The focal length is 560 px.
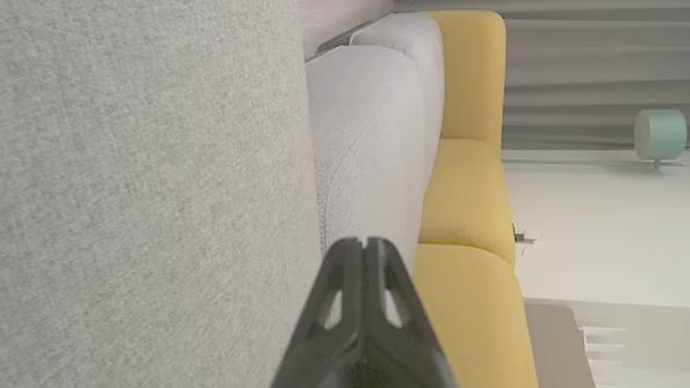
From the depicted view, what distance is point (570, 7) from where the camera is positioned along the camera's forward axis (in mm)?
3320

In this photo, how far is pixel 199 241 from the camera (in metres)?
0.219

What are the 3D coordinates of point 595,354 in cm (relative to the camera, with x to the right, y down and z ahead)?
(87.2, 56.0, 190.6)

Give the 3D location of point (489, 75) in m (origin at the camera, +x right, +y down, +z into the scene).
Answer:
(0.702, -0.579, 2.738)

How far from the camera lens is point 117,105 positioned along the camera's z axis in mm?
171

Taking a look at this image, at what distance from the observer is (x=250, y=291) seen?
27.3 cm

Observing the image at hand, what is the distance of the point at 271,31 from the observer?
319 mm

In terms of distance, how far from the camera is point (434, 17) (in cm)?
277.4

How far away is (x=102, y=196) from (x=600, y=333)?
204.3 centimetres

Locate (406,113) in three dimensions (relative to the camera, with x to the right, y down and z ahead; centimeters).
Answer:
(13.1, -17.2, 119.8)

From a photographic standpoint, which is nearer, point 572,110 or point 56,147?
point 56,147

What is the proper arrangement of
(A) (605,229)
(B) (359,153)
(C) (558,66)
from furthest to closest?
(C) (558,66)
(A) (605,229)
(B) (359,153)

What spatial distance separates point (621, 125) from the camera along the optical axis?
3.518 m

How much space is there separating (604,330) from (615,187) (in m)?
1.287

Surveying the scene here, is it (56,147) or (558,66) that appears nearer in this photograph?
(56,147)

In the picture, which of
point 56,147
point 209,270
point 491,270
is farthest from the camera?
point 491,270

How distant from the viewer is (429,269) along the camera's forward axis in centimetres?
160.6

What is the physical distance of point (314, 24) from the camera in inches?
68.13

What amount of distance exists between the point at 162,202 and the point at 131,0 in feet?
0.216

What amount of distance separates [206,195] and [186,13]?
0.229 ft

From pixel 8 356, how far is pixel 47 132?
0.055m

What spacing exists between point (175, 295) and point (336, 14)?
195.2 centimetres

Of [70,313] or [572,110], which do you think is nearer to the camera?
[70,313]
